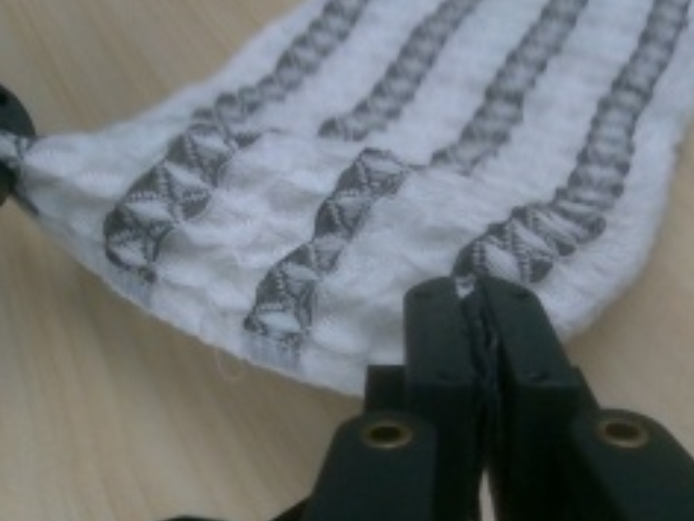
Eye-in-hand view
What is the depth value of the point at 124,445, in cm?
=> 15 cm
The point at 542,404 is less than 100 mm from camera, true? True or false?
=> true
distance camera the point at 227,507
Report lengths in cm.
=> 14 cm
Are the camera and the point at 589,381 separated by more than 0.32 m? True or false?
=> false
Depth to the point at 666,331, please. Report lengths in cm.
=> 15 cm
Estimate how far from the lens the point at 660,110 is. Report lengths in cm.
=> 19 cm
